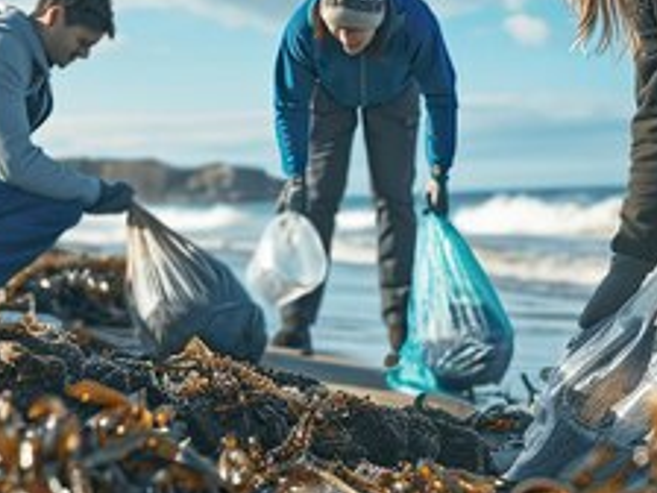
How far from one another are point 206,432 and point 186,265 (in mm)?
2067

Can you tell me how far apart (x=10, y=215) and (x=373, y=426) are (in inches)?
86.1

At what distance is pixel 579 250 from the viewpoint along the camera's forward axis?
18.9 m

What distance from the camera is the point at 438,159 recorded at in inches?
257

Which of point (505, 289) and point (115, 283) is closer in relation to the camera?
point (115, 283)

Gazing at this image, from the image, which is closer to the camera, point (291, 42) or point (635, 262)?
point (635, 262)

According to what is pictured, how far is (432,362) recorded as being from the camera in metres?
5.64

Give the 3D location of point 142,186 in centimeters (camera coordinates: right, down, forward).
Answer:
(-700, -226, 5743)

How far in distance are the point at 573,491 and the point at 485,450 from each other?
184cm

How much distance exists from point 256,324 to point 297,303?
132 centimetres

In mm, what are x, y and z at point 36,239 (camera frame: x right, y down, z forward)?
(-1051, -26, 5502)

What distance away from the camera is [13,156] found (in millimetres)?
5351

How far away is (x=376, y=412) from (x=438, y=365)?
182 centimetres

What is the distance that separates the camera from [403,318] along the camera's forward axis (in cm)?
680

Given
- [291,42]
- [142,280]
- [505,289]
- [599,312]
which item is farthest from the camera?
[505,289]

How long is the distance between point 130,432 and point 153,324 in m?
2.88

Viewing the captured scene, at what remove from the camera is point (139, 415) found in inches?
98.7

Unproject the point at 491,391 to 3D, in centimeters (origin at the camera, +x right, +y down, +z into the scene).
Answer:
(64, 57, 596)

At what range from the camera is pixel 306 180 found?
23.0 ft

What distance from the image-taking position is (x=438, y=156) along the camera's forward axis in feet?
21.5

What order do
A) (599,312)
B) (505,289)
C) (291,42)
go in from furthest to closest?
(505,289)
(291,42)
(599,312)

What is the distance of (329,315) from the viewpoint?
378 inches
